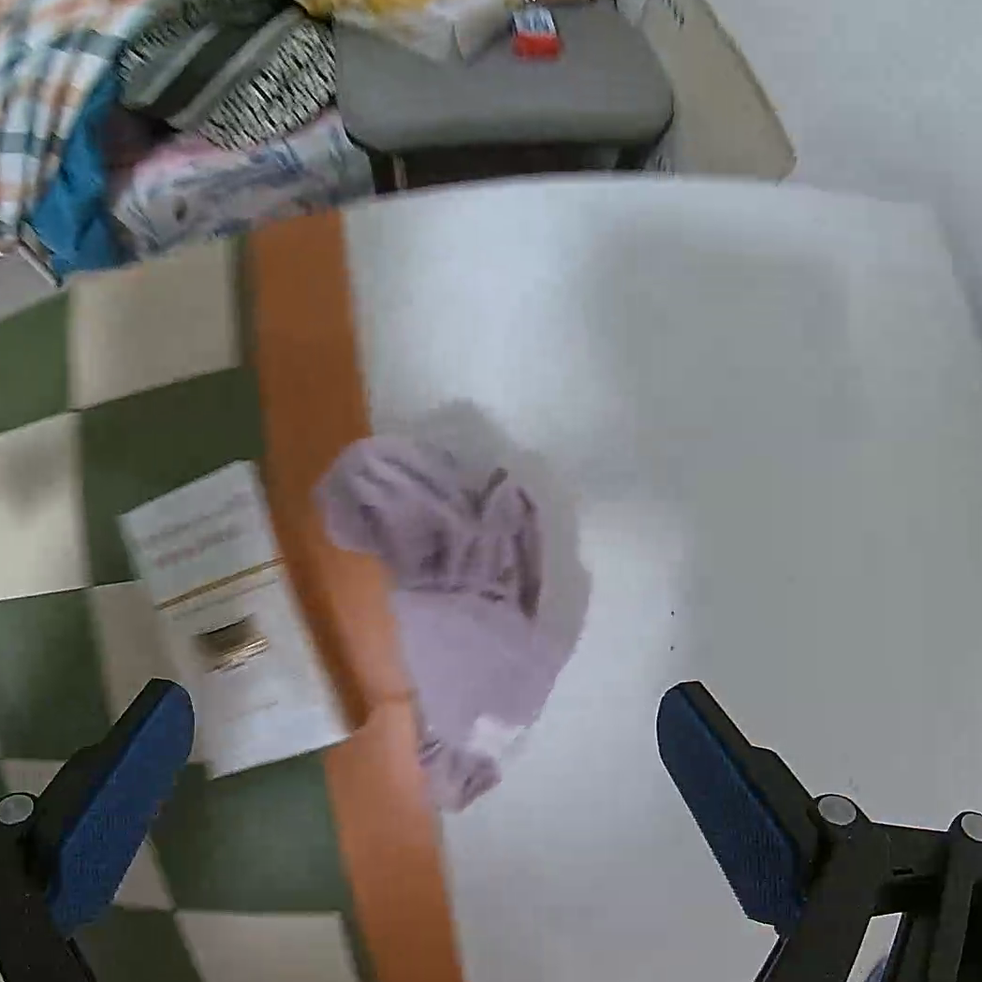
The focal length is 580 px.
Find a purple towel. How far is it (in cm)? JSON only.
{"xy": [456, 543], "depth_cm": 16.4}
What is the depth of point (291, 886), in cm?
19.6
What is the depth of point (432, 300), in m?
0.205
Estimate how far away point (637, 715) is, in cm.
19.7
